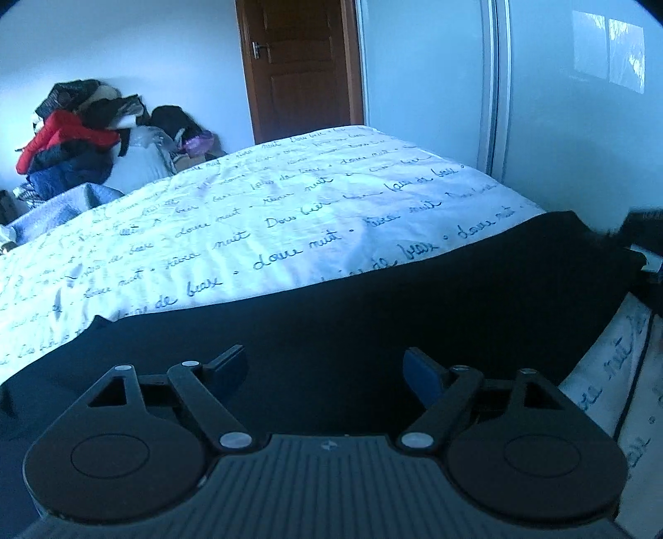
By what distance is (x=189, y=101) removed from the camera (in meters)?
1.863

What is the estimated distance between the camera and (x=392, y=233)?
31.2 centimetres

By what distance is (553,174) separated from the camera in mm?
573

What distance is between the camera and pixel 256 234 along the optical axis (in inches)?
13.48

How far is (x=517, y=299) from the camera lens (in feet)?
0.714

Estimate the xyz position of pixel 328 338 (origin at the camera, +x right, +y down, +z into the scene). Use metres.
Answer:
(0.000, 0.040, 0.212)

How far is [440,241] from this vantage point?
29.3cm

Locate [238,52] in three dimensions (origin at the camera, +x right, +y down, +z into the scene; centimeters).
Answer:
(-68.1, -171.6, 178.8)

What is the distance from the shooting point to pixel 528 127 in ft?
1.920

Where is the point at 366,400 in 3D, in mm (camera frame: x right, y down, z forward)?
(22, 72, 174)

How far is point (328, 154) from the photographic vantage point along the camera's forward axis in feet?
1.731

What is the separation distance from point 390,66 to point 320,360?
1238 millimetres

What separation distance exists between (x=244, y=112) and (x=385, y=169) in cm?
213.8

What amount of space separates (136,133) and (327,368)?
2.050 meters

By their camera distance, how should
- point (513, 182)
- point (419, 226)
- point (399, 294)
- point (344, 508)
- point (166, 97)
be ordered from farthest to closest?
1. point (166, 97)
2. point (513, 182)
3. point (419, 226)
4. point (399, 294)
5. point (344, 508)

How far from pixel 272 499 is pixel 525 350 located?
0.669 feet

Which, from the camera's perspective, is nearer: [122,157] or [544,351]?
[544,351]

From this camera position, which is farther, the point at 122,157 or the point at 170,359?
the point at 122,157

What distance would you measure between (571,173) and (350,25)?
115.8 centimetres

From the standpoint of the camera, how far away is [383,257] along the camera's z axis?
28.3cm

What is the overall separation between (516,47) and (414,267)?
28.74 inches

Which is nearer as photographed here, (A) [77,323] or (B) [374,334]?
(B) [374,334]

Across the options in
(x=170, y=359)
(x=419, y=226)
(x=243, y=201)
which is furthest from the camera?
(x=243, y=201)
